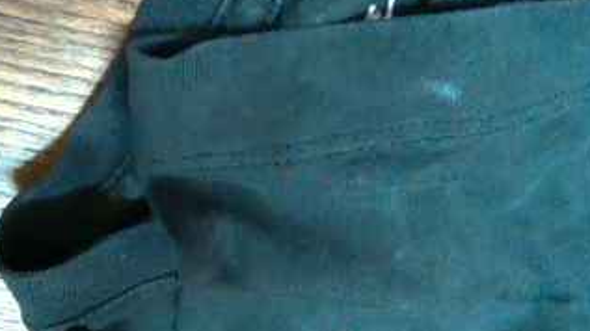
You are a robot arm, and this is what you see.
Question: From this vantage point, how far off is the spot at pixel <166, 125>?
Answer: About 12.4 centimeters.

Question: What depth does the camera see the spot at pixel <216, 259> at?
Answer: About 14.0 centimeters.

Question: What's the length of the vector from the spot at pixel <257, 168> to the spot at pixel <166, 125>?
Answer: About 2.2 centimeters.

Question: depth of the spot at pixel <490, 54>
Answer: About 13.2 centimeters.

Question: In this picture, how far from the camera is the spot at pixel <263, 307>?
Answer: About 15.2 centimeters.

